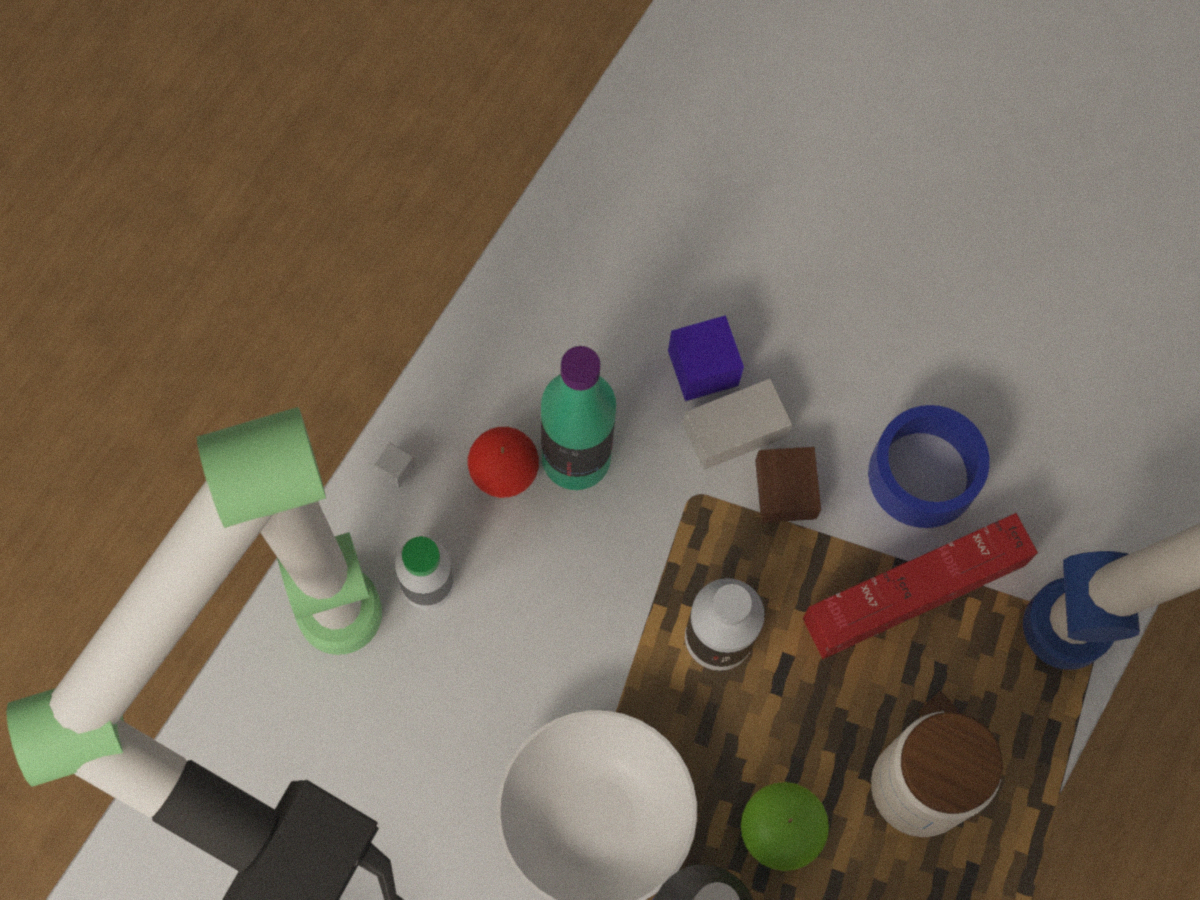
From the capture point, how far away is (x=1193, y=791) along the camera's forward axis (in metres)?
2.444

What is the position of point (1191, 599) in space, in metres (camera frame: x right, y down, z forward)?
(0.761, 0.192, 2.519)

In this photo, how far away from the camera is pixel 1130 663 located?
2.492 m

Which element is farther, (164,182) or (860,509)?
(164,182)

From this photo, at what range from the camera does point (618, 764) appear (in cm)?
159.8

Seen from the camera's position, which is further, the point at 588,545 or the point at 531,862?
the point at 588,545

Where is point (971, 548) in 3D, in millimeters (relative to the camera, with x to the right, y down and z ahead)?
(308, 82, 1622)

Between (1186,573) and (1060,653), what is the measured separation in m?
0.219

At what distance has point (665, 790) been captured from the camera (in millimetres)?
1581

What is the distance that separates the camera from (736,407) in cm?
166.6

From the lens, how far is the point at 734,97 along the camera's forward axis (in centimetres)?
179.5

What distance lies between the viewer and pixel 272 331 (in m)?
2.599

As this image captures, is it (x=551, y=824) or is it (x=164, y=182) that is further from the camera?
(x=164, y=182)

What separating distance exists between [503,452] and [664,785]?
303 millimetres

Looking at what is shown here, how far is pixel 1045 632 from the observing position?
5.293 feet

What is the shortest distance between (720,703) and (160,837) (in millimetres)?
468

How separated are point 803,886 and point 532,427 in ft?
1.469
